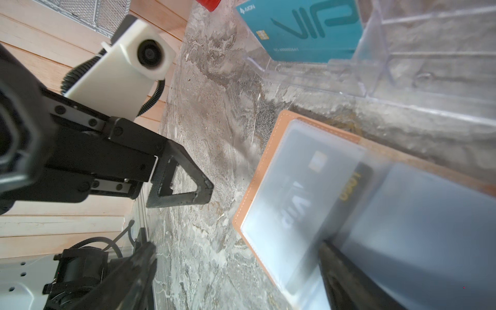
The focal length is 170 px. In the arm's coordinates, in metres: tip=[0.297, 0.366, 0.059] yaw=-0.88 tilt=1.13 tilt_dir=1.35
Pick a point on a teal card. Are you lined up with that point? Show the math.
Teal card: at (302, 30)
Where the gripper would land if it went straight down: (284, 246)
Error right in the picture ≈ 0.047 m
Error up in the picture ≈ 0.117 m
Picture right, in the arm's axes = (cos(yaw), sin(yaw)) = (cos(-0.88), sin(-0.88)) = (0.637, -0.771)
Picture up, in the arm's axes = (-sin(yaw), cos(yaw)) = (0.771, 0.637)
Move = error right × picture right + error up × picture up = 0.047 × (0.637, -0.771) + 0.117 × (0.771, 0.637) = (0.120, 0.038) m
New position = tip + move = (0.297, 0.366) + (0.120, 0.038) = (0.417, 0.404) m
Distance to move = √(0.120² + 0.038²) = 0.126 m
Lined up (within 0.02 m)? 0.126 ≥ 0.02, so no
